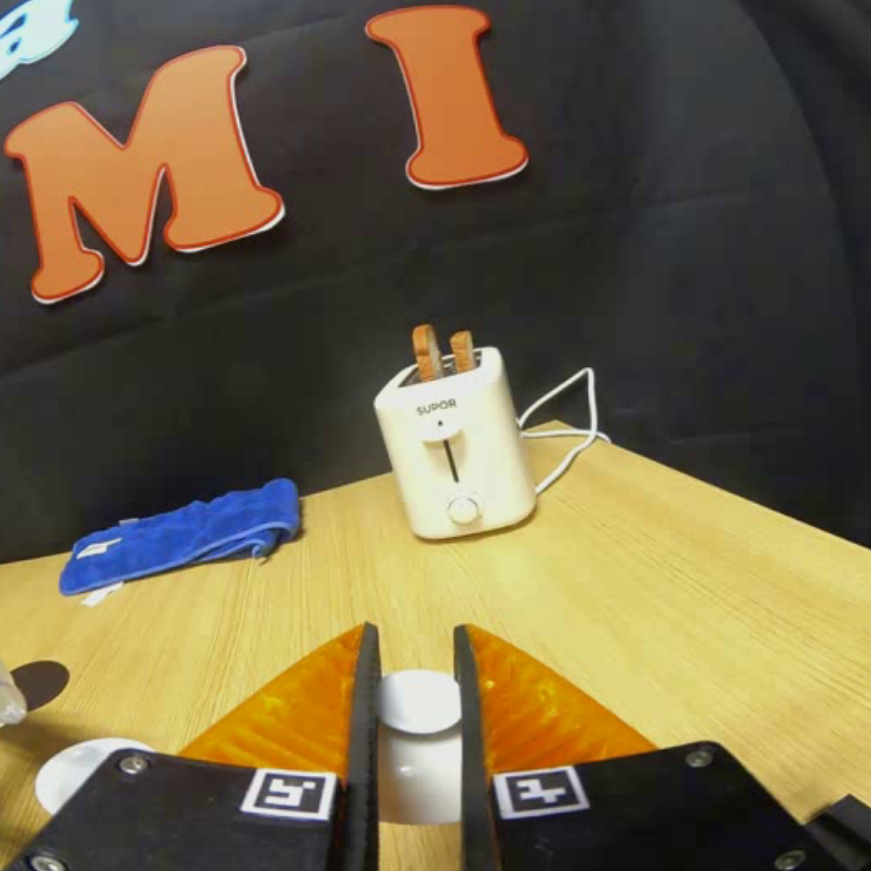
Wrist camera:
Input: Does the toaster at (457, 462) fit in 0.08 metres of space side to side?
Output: nope
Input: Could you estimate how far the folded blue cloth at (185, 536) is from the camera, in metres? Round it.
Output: 0.57 metres
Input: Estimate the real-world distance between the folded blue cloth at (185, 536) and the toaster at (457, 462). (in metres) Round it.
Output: 0.35 metres
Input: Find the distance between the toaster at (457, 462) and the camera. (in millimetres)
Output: 433 millimetres
